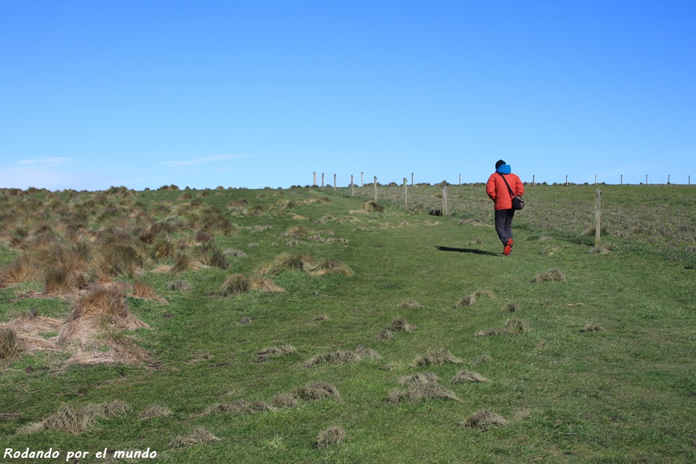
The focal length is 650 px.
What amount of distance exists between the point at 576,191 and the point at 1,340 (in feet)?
169

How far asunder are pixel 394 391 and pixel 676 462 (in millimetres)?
2603

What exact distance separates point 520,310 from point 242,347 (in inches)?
172

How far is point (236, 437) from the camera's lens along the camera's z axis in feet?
17.9

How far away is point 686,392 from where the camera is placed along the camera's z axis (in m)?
5.95

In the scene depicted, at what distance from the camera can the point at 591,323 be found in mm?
8922

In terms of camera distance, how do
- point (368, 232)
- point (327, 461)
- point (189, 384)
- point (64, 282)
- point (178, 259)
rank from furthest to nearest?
point (368, 232) > point (178, 259) > point (64, 282) > point (189, 384) > point (327, 461)

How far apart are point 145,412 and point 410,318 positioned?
5.00 m

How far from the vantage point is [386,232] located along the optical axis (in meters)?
22.5

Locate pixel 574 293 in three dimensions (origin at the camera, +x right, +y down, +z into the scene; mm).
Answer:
(4008, 1082, 11422)

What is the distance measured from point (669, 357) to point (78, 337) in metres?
7.49

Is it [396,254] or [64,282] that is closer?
[64,282]

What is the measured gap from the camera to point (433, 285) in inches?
512

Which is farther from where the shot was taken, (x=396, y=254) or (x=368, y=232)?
(x=368, y=232)

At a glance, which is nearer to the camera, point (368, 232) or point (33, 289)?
point (33, 289)

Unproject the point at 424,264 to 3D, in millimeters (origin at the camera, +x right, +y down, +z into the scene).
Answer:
(1841, 786, 15555)

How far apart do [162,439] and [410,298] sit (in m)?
6.69

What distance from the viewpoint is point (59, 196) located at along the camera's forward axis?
40156 mm

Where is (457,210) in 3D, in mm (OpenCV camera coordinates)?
(5172, -993, 30438)

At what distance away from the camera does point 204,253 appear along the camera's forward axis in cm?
1681

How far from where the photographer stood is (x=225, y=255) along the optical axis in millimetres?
17688

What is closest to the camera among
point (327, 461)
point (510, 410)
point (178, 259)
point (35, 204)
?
point (327, 461)

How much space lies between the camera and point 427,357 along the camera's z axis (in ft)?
25.0
